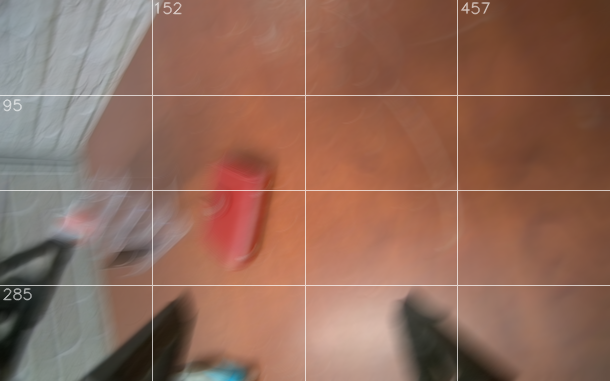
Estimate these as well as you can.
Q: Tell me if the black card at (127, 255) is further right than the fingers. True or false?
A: false
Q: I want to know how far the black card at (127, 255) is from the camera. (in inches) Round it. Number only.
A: 16
